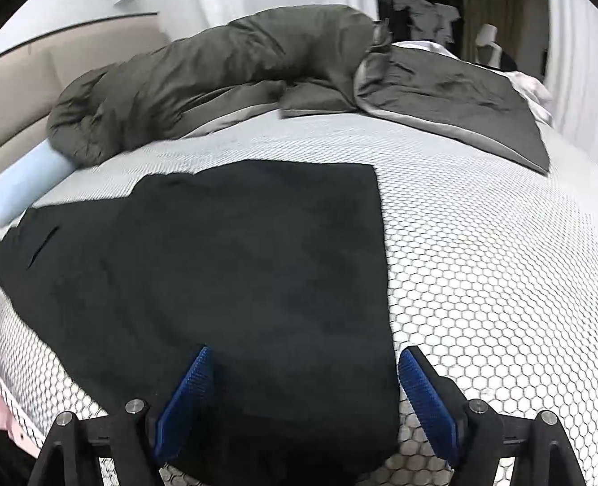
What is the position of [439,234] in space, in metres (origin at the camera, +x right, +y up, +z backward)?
(0.135, 0.011, -0.237)

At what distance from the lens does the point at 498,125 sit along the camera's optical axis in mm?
437

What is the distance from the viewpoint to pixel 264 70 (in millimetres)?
669

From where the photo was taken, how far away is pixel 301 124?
0.562 m

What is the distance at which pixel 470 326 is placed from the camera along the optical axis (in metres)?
0.159

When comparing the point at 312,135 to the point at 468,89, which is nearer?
the point at 312,135

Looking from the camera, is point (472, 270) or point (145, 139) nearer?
point (472, 270)

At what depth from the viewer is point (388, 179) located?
1.073ft

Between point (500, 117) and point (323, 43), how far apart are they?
1.646 feet

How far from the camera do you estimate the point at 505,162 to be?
0.377m

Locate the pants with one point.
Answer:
(222, 292)

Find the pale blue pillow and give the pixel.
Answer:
[20,189]

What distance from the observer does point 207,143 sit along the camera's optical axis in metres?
0.536

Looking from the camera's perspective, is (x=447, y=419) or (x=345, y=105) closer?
(x=447, y=419)

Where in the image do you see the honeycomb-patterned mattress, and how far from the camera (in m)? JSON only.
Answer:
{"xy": [495, 292], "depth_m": 0.179}

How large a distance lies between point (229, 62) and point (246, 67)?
5.3cm

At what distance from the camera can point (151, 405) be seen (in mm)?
65

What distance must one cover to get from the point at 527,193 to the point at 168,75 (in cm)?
82.8

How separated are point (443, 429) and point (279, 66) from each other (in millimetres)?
842

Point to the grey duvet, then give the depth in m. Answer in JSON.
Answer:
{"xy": [213, 77], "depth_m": 0.620}

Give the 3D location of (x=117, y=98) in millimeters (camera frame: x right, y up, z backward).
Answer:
(-507, 426, -558)
